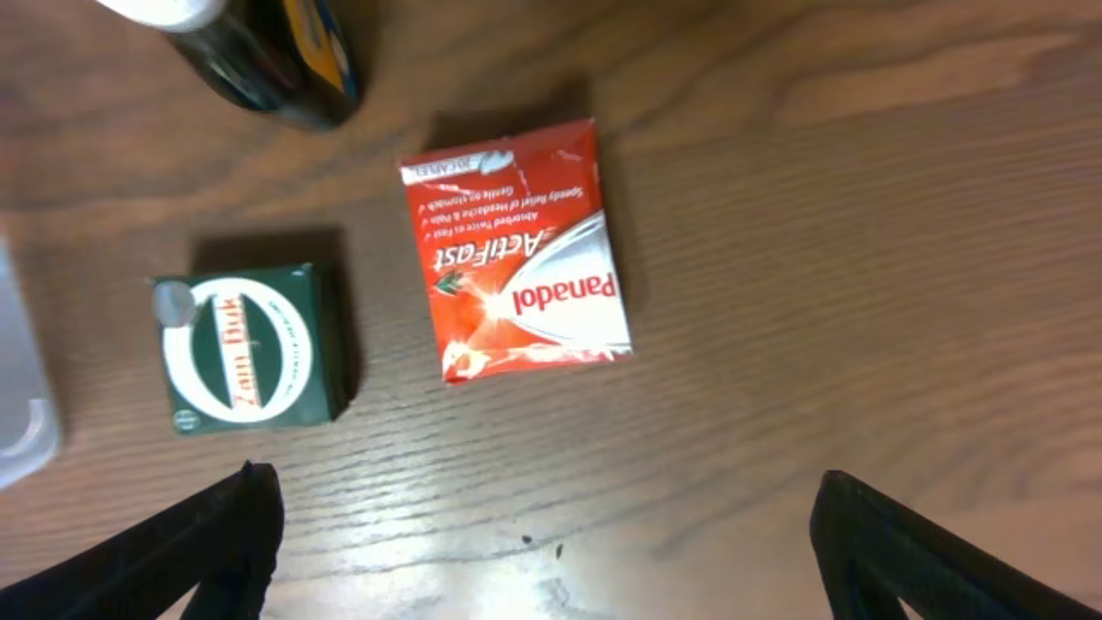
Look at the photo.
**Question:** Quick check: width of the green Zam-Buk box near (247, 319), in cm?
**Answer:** 6.3cm.

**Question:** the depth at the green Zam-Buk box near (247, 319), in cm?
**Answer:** 20.8cm.

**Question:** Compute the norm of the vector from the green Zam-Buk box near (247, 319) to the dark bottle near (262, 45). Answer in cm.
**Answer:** 10.1cm.

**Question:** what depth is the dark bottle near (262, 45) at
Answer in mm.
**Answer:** 152mm.

